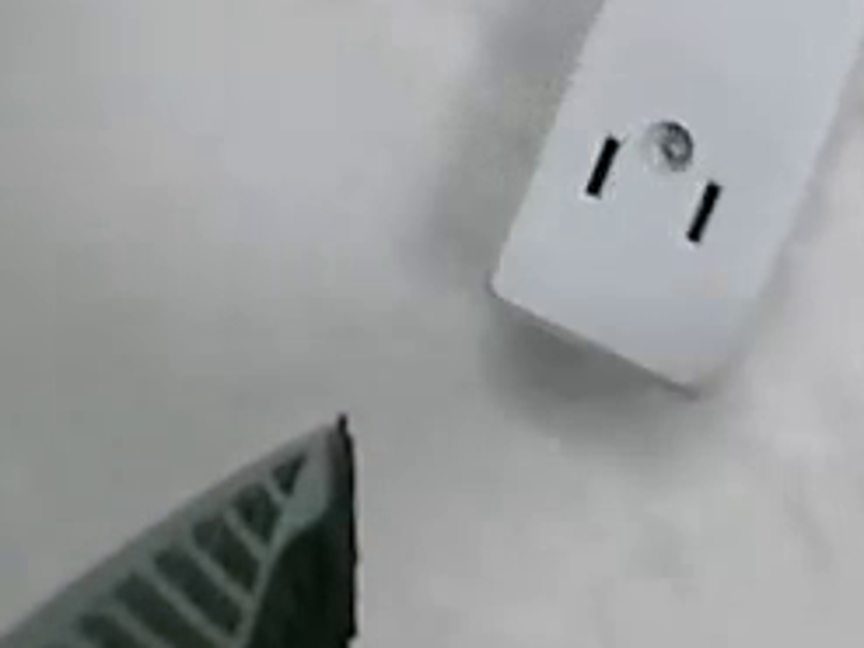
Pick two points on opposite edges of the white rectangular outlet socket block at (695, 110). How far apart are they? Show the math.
True size ≈ 2.7 cm
Opposite edges: (577, 62), (817, 160)
Size in the image = √((817 − 577)² + (160 − 62)²) = 259 px
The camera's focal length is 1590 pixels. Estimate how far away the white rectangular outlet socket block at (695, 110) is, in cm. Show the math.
Distance = focal length × true size / size in the image = 1590 × 2.7 / 259 = 16.6 cm
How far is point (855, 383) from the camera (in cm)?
17.5
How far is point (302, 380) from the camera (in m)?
0.193
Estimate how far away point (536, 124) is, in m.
0.177
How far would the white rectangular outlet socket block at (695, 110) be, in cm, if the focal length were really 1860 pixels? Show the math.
Distance = focal length × true size / size in the image = 1860 × 2.7 / 259 = 19.4 cm
